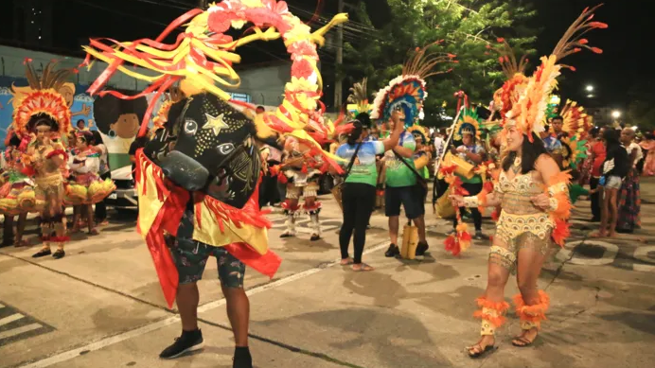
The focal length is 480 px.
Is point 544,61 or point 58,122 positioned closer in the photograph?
point 544,61

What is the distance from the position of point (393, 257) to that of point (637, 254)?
379cm

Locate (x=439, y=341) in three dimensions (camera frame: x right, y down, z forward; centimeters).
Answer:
(95, 133, 408)

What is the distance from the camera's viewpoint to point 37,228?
8.88 meters

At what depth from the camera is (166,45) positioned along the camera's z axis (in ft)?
11.9

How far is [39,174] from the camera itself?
676cm

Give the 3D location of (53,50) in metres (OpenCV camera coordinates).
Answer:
(-7.42, -3.61, 12.93)

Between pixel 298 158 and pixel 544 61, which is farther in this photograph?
pixel 298 158

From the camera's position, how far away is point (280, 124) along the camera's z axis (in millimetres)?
3447

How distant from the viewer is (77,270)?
6141 mm

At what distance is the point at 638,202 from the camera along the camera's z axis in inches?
369

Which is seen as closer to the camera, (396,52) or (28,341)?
(28,341)

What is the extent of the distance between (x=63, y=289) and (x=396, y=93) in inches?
191

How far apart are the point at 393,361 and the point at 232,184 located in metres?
1.81

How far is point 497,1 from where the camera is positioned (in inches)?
806

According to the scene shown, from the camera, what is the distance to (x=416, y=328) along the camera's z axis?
4.34m

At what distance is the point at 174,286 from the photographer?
3469 millimetres

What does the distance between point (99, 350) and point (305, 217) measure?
6.93m

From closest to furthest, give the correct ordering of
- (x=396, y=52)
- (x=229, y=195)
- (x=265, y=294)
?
(x=229, y=195) → (x=265, y=294) → (x=396, y=52)

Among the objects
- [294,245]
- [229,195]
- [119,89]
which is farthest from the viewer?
[119,89]

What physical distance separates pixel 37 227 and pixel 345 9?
1628cm

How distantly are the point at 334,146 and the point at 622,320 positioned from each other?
609cm

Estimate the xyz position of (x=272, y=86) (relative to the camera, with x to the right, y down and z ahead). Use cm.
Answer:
(-233, -411, 2023)
